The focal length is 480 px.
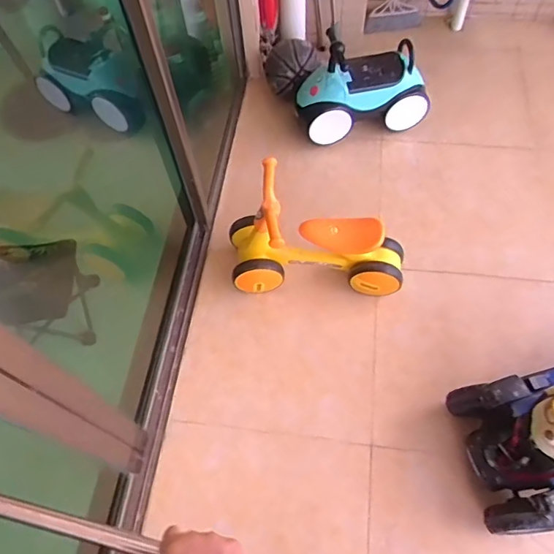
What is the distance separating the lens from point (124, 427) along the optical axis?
1186 millimetres

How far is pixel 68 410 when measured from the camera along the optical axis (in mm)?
907

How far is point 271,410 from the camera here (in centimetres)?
134.6

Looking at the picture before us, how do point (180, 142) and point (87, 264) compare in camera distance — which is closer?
point (180, 142)

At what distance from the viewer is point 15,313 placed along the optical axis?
1384mm

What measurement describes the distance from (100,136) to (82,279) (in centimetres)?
63.7

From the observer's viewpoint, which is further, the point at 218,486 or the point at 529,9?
the point at 529,9

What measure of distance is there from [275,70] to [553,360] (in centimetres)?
134.1

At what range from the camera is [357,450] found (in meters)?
1.319

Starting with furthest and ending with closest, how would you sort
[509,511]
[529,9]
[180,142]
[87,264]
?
1. [529,9]
2. [87,264]
3. [180,142]
4. [509,511]

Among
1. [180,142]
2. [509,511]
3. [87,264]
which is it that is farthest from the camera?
[87,264]

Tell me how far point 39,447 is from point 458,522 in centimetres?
105.3

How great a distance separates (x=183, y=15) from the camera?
1.810m

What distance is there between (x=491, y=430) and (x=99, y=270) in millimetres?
1175

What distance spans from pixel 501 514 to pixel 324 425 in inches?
18.48

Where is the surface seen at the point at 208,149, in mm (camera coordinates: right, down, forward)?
(-235, -438, 1657)

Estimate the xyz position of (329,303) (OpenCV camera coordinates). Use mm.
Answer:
(154, 79, 1425)

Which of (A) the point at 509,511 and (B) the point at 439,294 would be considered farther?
(B) the point at 439,294

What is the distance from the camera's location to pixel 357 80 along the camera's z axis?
5.085ft

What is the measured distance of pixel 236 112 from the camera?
1.816 meters

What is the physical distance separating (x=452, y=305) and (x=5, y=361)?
47.56 inches

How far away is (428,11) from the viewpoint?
1.917 m

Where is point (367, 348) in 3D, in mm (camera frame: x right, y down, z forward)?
(260, 206, 1378)
